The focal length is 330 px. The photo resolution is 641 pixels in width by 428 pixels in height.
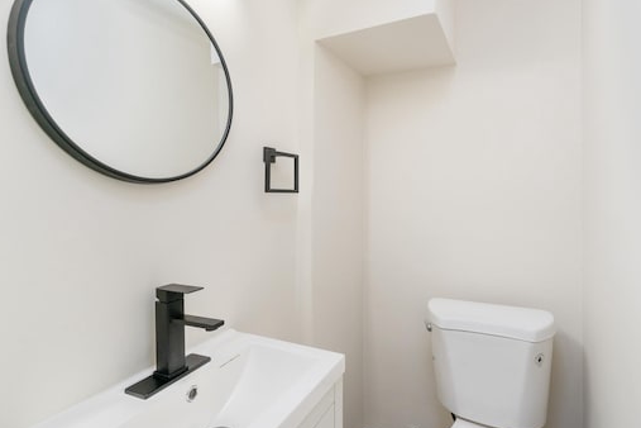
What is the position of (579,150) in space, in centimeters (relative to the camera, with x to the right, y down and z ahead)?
(114, -28, 132)

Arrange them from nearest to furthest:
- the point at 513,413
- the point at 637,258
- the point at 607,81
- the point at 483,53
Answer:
1. the point at 637,258
2. the point at 607,81
3. the point at 513,413
4. the point at 483,53

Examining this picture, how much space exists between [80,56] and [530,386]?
1.79m

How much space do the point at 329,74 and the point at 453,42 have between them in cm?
62

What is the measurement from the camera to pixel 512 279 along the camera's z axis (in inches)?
58.6

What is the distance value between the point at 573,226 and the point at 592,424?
0.77m

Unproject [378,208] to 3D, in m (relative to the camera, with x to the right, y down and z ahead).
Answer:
(0.34, -0.04, 1.84)

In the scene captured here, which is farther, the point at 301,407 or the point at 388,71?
the point at 388,71

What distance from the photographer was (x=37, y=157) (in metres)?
0.73

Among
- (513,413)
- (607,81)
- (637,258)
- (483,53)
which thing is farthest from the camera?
(483,53)

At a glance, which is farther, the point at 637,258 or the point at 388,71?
the point at 388,71

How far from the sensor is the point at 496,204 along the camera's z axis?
1.51 meters

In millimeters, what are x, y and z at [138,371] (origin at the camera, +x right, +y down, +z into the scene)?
(-467, 408, 937)

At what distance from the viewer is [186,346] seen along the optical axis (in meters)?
1.06

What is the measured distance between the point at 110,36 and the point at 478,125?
57.6 inches

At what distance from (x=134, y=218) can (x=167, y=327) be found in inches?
11.5

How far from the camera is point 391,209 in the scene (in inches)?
70.8

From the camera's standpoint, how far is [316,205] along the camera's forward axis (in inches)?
59.2

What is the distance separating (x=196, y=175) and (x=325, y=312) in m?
0.88

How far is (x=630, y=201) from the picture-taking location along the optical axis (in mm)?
763

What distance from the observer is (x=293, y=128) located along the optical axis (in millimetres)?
1478

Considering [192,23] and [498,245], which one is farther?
[498,245]

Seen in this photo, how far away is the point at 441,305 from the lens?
147cm
